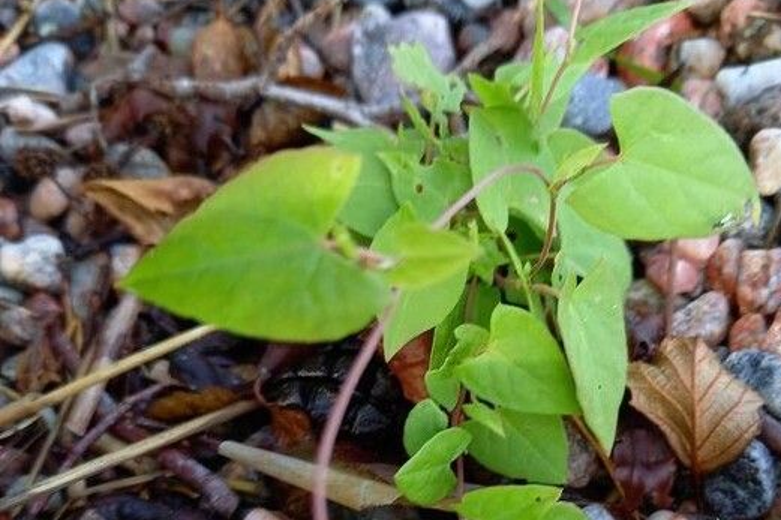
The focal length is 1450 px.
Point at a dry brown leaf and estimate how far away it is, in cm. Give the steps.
Location: (696, 403)
Edges: (655, 358), (741, 451)
Size in pixels = sqrt((741 - 655)**2 + (451 - 358)**2) = 127 px
Actual size ~ 2.9 cm
Depth = focal length * actual size / size in pixels = 1450 * 2.9 / 127 = 33.1 cm
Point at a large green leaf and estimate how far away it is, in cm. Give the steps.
Location: (266, 255)
Edges: (122, 285), (323, 240)
Size in pixels = sqrt((323 - 122)**2 + (285 - 240)**2) = 206 px
Actual size ~ 3.5 cm
Depth = focal length * actual size / size in pixels = 1450 * 3.5 / 206 = 24.6 cm
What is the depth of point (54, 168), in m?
0.402
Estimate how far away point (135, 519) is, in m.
0.344
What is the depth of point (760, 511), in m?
0.330
